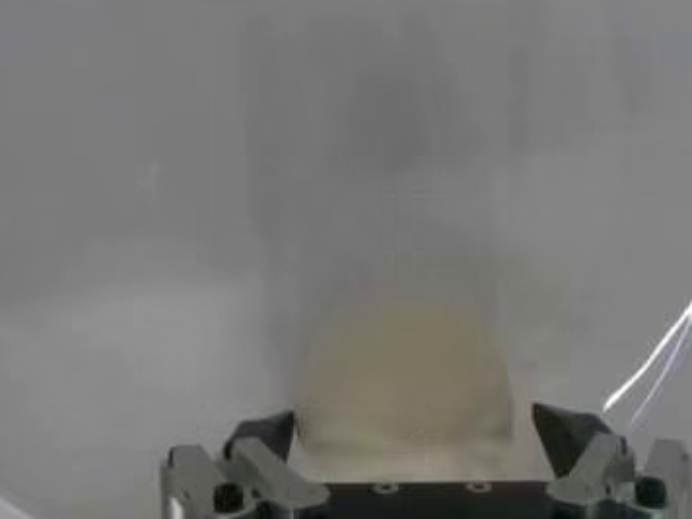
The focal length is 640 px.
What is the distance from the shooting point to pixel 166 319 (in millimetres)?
215

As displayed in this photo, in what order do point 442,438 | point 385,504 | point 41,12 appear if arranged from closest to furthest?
point 385,504 < point 41,12 < point 442,438

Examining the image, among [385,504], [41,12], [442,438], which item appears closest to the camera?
[385,504]

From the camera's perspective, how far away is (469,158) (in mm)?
233

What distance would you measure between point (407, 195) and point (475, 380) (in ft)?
0.24

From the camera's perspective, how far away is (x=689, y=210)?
25.7cm

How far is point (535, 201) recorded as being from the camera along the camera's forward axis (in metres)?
0.24

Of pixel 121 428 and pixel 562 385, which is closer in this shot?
pixel 121 428

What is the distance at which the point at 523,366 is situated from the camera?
0.812 ft

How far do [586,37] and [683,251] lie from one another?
0.10 metres

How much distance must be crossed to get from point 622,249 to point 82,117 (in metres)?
0.20

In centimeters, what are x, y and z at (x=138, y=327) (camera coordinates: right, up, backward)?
(-6.7, -2.2, -21.3)

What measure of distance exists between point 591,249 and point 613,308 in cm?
2.6

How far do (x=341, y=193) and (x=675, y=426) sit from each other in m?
0.18

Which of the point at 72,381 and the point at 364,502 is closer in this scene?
the point at 364,502

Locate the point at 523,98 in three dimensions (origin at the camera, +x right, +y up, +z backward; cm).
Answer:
(6.6, 6.0, -23.5)

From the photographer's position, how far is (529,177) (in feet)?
0.79

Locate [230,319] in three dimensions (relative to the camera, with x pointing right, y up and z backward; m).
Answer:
(-0.039, -0.020, -0.219)

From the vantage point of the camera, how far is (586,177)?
244 mm

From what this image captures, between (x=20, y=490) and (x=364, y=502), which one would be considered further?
(x=20, y=490)

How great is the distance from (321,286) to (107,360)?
7.4 centimetres

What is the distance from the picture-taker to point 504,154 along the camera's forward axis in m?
0.24

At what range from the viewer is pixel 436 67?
227 millimetres
